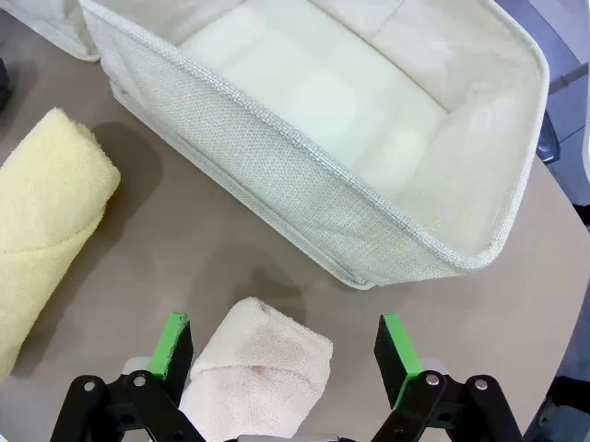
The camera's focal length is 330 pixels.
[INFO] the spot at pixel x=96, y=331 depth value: 213 millimeters.
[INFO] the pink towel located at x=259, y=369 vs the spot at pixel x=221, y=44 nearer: The pink towel located at x=259, y=369.
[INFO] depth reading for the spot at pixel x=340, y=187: 142 millimeters.
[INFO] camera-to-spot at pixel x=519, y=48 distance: 194 millimeters.
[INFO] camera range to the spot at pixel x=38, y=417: 189 millimeters.
